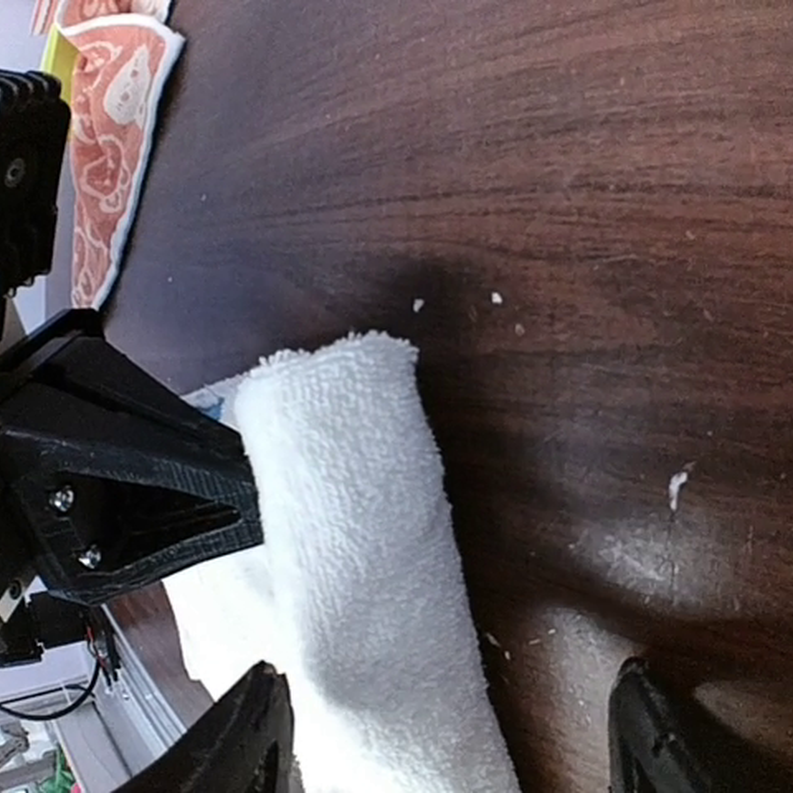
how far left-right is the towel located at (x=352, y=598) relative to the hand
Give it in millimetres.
Left by 17 millimetres.
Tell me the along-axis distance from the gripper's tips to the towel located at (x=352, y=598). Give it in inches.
0.4 inches.
